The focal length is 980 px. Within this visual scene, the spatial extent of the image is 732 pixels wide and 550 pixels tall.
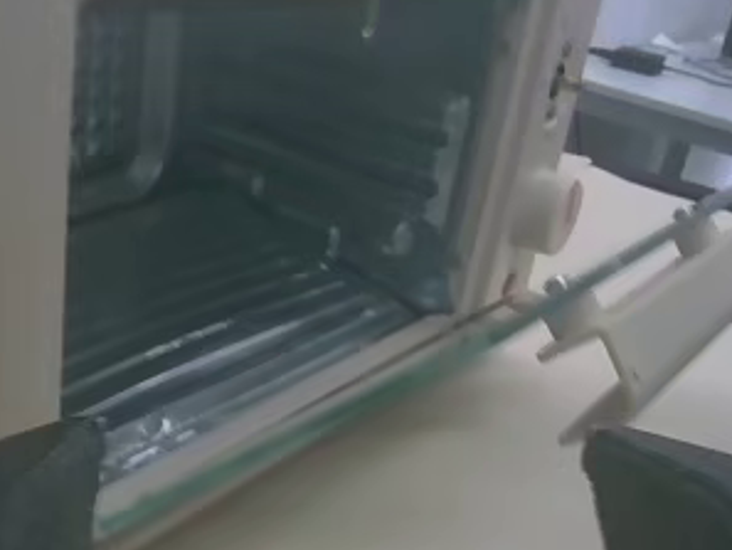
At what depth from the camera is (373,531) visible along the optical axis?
0.314 meters

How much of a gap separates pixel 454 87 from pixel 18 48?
223mm

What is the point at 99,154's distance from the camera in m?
0.427

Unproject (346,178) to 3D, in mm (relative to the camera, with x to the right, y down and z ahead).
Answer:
(-9, -40, 420)

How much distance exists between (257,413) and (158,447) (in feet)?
0.128

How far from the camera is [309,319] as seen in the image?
367mm

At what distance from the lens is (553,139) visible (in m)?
0.389

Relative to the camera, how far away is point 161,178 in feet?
1.499

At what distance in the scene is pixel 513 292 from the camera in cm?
41.3

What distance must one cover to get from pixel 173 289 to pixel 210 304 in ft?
0.055

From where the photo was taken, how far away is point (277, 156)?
44.5 centimetres

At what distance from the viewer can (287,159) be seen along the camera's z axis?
17.35 inches

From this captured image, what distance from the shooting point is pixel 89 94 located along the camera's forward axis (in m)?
0.410

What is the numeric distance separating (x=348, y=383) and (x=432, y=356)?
4.3 centimetres

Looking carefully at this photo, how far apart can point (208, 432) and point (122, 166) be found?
19.9 centimetres

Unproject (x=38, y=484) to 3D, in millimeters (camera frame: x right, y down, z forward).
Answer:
(-27, 17, 77)

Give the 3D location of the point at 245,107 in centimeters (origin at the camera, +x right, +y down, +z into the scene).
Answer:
(-5.5, -7.5, 45.0)

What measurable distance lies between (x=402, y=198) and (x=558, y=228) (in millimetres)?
62
